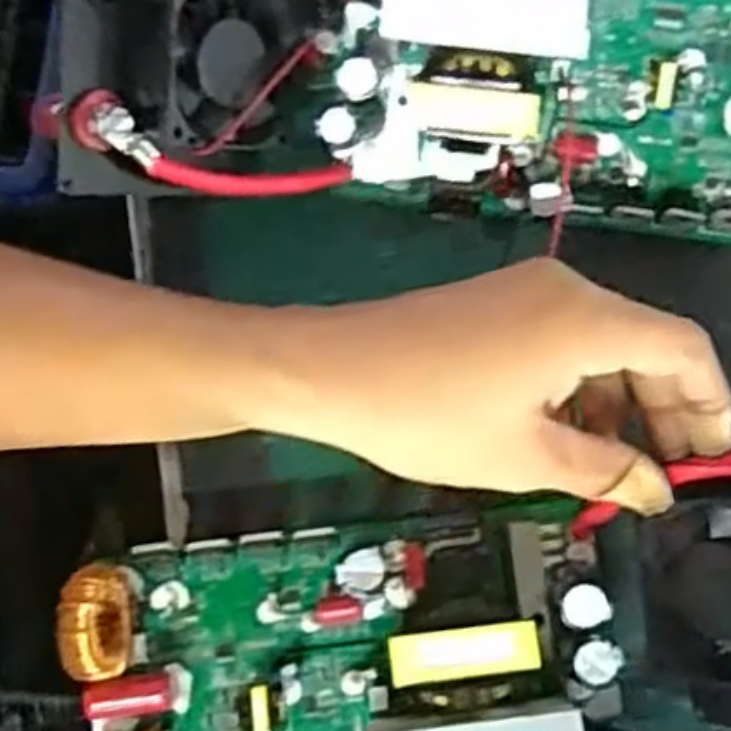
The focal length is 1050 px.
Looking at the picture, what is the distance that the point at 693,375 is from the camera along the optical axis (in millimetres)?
326

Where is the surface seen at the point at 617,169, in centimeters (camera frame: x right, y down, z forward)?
(10.0, -7.8, 40.8)

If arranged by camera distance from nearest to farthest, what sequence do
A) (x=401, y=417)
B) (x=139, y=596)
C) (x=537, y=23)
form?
(x=401, y=417) → (x=537, y=23) → (x=139, y=596)

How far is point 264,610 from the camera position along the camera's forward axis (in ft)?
1.282

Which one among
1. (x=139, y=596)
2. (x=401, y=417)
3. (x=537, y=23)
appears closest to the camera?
(x=401, y=417)

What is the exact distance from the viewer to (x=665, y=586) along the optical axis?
35.3cm

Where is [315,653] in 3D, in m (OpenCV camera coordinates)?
(-0.018, 0.105, 0.389)

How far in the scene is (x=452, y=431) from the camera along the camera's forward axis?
319 millimetres

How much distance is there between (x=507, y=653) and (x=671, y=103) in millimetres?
215

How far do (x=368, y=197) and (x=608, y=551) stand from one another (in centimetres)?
16.9

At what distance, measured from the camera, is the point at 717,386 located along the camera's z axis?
0.329 m

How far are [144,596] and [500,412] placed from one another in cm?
16.2

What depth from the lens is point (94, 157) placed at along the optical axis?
1.199 ft

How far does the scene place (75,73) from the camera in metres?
0.366

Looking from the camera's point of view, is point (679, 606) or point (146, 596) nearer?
point (679, 606)

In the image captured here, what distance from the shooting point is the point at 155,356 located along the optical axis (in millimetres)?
335

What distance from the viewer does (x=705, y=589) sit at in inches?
13.59

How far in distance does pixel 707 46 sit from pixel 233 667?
11.54 inches

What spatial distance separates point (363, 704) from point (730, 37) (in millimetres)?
283

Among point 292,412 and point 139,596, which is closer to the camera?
point 292,412

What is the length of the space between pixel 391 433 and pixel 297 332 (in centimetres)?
4.3

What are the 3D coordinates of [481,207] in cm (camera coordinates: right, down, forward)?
(4.8, -6.4, 42.2)
